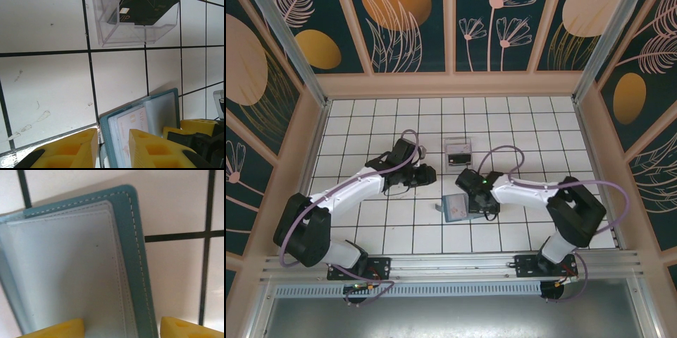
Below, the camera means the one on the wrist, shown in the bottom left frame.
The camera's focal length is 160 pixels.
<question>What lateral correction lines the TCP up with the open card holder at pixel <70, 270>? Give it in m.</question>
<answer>0.030 m left.</answer>
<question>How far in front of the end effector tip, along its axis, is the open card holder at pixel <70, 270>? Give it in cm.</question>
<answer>1.4 cm forward.</answer>
